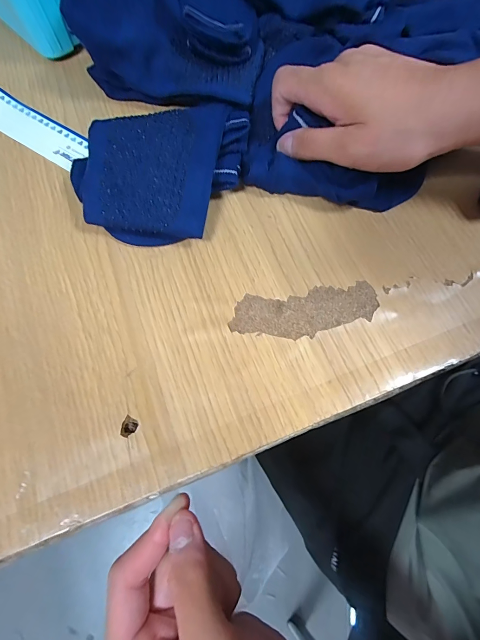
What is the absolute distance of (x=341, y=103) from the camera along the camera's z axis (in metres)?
0.201

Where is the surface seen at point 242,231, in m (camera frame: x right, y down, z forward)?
(0.002, -0.066, 0.236)

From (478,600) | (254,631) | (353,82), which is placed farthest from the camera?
(478,600)

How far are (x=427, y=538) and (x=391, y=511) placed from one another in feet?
0.125

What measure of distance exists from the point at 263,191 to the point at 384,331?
137 mm

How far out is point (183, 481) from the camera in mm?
174

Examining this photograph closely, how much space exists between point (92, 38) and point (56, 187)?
0.380 feet

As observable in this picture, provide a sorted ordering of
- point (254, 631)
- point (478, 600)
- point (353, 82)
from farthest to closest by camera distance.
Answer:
1. point (478, 600)
2. point (353, 82)
3. point (254, 631)

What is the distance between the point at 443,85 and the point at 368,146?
0.049m

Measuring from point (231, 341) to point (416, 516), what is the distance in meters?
0.294

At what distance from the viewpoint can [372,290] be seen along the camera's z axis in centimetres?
21.9

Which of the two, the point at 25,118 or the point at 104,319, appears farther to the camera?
the point at 25,118

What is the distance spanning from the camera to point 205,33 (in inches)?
9.97

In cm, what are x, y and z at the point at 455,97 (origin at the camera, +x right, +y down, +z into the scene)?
(12.4, -12.8, 18.2)

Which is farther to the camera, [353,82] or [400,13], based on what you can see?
[400,13]

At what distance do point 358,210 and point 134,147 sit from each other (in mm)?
167

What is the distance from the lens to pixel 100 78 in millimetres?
269

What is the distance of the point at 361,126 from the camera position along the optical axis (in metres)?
0.198

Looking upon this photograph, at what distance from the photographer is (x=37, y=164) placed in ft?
0.828

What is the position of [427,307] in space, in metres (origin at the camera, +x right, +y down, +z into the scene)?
(0.127, -0.008, 0.215)

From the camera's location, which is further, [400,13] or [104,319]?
[400,13]

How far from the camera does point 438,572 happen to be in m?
0.295

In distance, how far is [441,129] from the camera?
19.3 centimetres
